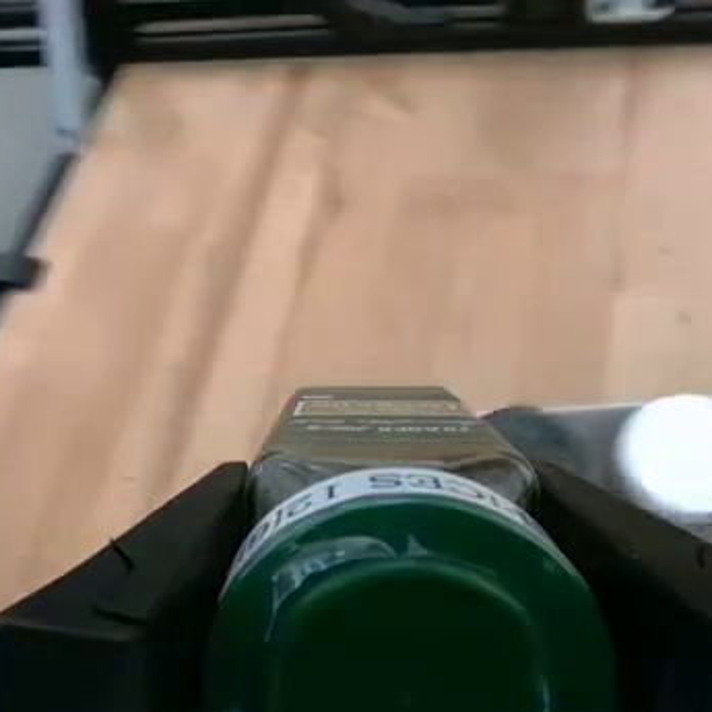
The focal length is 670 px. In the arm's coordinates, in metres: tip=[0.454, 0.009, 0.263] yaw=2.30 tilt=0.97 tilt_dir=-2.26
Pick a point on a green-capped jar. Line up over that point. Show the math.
Green-capped jar: pixel (405, 587)
Where the gripper would land: (378, 487)
Error right in the image ~ 0.006 m
Error up in the image ~ -0.025 m
Image right, in the arm's axes = (cos(yaw), sin(yaw)) = (cos(2.30), sin(2.30)) = (-0.666, 0.746)
Image up, in the arm's axes = (-sin(yaw), cos(yaw)) = (-0.746, -0.666)
Move = error right * image right + error up * image up = 0.006 * (-0.666, 0.746) + (-0.025) * (-0.746, -0.666) = (0.015, 0.021) m
New position = tip + move = (0.454, 0.009) + (0.015, 0.021) = (0.469, 0.030) m
Distance to move = sqrt(0.015**2 + 0.021**2) = 0.026 m
Lined up already (within 0.02 m)? 0.026 >= 0.02, so no
